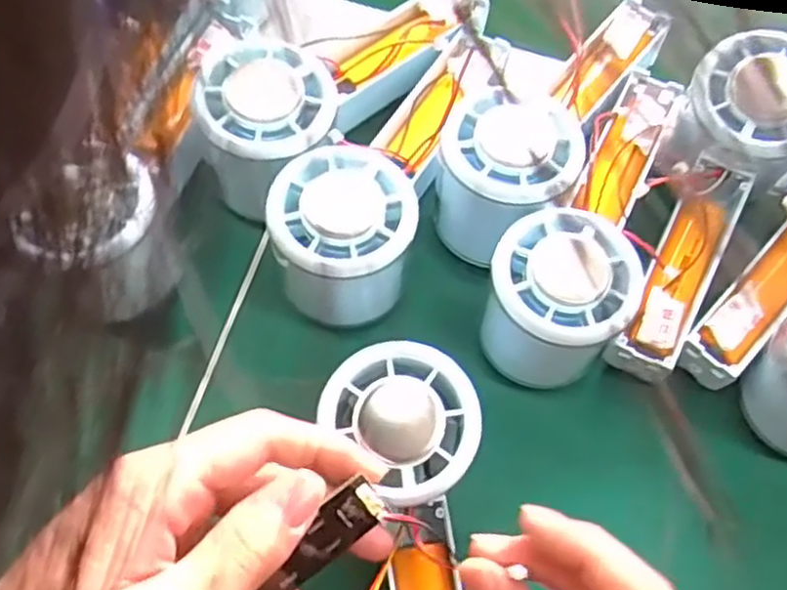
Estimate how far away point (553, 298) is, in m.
0.291
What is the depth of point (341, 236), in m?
0.300
